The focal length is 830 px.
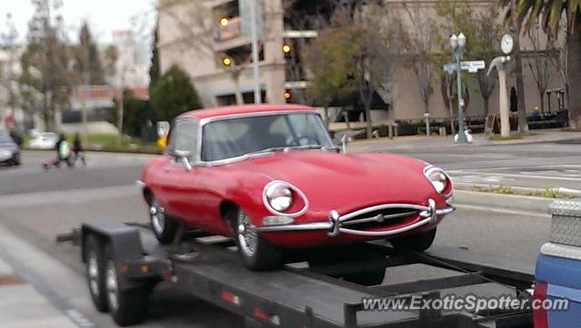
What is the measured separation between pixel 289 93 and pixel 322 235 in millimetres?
53592

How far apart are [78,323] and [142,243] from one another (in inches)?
38.3

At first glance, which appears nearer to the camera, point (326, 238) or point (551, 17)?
point (326, 238)

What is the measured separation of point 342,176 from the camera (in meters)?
6.48

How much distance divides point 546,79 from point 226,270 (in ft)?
176

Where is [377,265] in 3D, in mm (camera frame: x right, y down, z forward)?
(697, 814, 6699)

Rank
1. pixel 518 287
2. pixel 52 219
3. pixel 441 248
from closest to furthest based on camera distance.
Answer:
pixel 518 287, pixel 441 248, pixel 52 219

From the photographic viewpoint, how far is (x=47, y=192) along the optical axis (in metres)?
25.4

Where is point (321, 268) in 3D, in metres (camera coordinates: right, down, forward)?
(0.25, 0.83, 6.57)

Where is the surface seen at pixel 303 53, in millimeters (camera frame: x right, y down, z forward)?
(845, -7077, 53438)

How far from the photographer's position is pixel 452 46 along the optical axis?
1521 inches

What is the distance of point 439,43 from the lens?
5028cm

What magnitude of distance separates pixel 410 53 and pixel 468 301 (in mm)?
47213

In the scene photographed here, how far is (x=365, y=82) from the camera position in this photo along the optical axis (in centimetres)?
5216

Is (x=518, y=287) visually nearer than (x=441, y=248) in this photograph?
Yes

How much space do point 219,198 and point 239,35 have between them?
57.7 metres

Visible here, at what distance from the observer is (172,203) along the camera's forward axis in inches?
332

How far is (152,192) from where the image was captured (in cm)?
912

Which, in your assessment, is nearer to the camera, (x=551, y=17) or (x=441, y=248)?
(x=441, y=248)

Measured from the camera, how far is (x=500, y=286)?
5.95 meters

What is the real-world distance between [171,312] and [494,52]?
44600mm

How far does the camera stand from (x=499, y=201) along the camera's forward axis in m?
14.3

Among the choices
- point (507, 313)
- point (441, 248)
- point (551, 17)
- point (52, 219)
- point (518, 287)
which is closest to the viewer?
point (507, 313)
